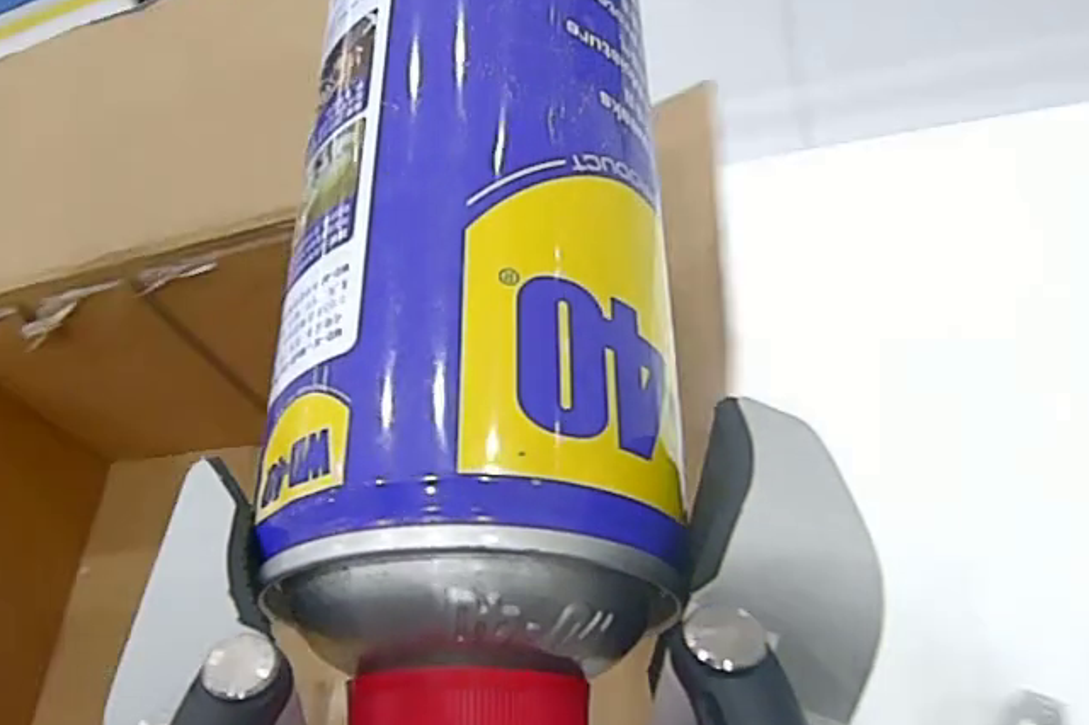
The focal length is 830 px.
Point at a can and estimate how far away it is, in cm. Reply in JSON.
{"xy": [468, 460], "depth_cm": 9.5}
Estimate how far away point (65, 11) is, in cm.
201.9
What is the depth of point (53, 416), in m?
0.487
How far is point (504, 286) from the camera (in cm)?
10.8
